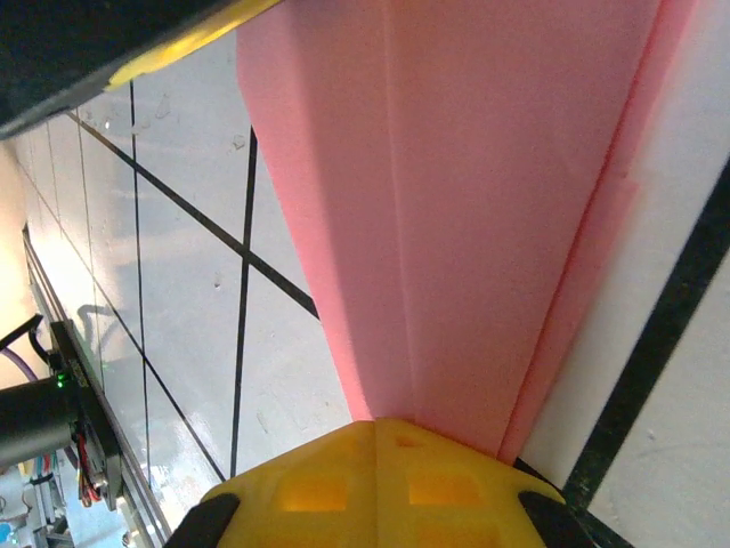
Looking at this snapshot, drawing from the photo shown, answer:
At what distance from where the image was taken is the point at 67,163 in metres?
0.30

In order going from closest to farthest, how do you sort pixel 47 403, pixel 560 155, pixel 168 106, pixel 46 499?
pixel 560 155
pixel 168 106
pixel 47 403
pixel 46 499

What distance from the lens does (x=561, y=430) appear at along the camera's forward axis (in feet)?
0.22

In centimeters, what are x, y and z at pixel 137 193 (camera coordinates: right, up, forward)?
(-10.0, 3.8, 19.7)

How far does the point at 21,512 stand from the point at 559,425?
1.50m

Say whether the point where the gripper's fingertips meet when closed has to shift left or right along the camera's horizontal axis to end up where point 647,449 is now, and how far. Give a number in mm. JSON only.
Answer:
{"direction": "right", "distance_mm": 35}

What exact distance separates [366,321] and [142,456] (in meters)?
0.26

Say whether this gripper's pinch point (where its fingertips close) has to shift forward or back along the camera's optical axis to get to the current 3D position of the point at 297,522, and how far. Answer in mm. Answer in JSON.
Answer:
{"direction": "back", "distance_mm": 35}

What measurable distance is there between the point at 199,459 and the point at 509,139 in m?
0.19

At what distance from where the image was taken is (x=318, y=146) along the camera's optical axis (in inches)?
3.61

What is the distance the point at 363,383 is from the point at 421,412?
0.02 metres

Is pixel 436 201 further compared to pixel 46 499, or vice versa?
pixel 46 499

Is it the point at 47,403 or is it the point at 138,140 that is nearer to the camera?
the point at 138,140

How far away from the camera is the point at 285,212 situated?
110 mm

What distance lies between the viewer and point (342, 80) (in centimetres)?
8.3

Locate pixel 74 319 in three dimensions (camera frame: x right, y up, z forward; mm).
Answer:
(-253, -35, 389)

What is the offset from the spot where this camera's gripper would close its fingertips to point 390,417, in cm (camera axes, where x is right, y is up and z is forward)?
(0.3, 0.6, 0.1)

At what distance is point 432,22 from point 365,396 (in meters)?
0.07

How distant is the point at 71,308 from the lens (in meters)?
0.39

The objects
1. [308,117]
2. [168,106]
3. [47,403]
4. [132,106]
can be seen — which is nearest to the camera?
[308,117]

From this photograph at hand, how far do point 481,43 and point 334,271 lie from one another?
5.1 centimetres

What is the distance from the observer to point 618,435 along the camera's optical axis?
0.06 meters

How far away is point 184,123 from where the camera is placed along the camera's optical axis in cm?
14.8

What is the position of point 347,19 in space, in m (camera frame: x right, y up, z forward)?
(-0.003, 0.046, 0.080)

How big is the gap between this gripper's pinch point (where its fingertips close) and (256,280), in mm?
60

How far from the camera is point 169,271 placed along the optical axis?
183 millimetres

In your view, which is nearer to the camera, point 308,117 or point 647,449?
point 647,449
